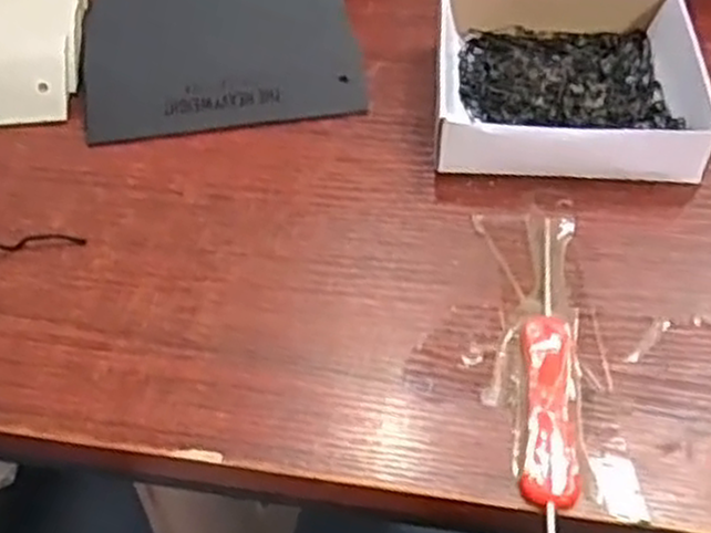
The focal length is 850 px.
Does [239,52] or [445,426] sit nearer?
[445,426]

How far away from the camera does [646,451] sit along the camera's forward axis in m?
0.269

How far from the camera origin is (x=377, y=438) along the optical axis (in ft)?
0.897

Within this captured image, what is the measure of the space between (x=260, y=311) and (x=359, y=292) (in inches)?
1.43

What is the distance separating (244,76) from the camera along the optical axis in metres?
0.380

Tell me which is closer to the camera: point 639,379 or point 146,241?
point 639,379

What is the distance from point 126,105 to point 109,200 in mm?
54

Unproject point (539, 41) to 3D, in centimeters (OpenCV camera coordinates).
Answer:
(8.6, -10.6, 40.1)

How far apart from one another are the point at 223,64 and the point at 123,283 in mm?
122

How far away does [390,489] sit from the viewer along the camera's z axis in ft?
0.866

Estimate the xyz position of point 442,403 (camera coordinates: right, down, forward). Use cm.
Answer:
(2.8, 4.4, 28.1)

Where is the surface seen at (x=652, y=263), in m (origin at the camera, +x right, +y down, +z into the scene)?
(0.107, -0.001, 0.317)

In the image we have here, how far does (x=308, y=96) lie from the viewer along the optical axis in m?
0.378

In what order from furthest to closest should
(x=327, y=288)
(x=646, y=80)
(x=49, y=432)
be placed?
1. (x=646, y=80)
2. (x=327, y=288)
3. (x=49, y=432)

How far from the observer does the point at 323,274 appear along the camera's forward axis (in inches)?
12.40

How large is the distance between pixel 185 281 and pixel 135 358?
3.7cm

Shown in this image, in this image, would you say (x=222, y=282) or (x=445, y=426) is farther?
(x=222, y=282)

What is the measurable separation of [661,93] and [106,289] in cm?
24.7

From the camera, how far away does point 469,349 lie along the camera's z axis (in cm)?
29.4

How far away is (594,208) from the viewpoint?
33.6cm

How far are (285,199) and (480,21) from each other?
5.54 inches

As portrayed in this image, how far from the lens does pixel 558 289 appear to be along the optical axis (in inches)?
12.16

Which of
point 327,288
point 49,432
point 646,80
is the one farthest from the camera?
point 646,80
